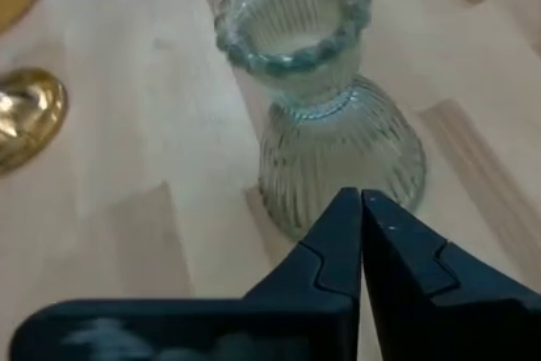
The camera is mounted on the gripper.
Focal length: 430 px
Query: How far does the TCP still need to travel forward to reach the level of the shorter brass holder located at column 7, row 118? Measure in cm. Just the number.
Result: 10.5
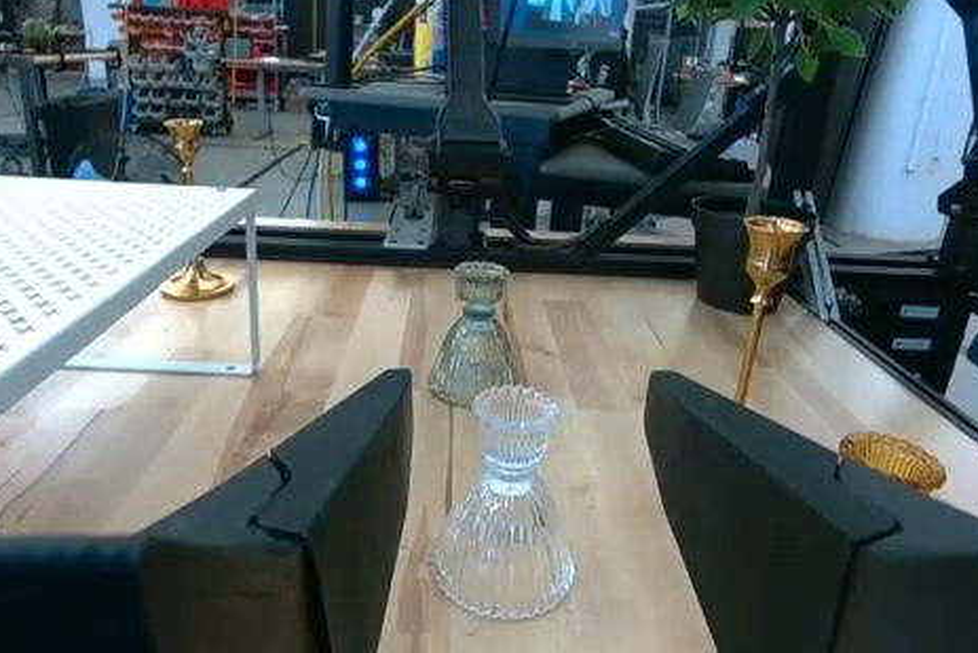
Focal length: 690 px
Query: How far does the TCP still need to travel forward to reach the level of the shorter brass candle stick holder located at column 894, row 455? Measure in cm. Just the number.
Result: 15.5
